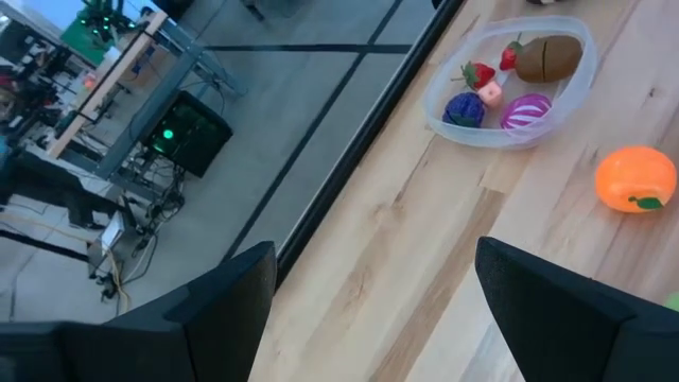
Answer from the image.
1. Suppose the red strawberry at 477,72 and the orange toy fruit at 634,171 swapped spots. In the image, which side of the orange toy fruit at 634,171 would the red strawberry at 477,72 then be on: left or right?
Right.
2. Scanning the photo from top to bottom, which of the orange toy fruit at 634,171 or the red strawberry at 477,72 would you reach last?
The orange toy fruit.
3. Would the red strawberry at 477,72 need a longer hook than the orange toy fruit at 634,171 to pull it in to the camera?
Yes.
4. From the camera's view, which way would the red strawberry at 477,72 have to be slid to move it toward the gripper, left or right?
Left.
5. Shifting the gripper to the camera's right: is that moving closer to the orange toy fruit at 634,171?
Yes.
